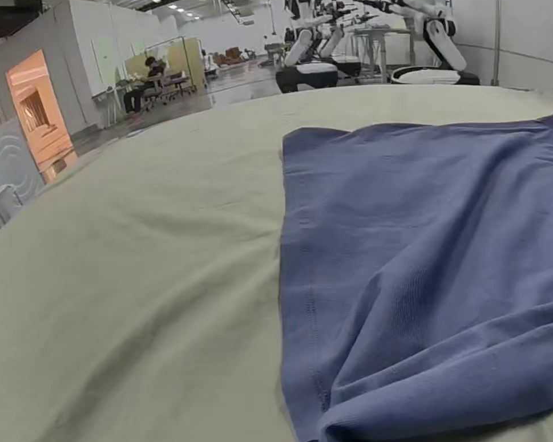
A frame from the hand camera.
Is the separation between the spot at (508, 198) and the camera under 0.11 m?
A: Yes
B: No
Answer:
B
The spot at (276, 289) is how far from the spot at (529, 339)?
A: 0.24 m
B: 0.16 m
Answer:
B
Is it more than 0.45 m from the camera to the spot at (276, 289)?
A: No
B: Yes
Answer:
A
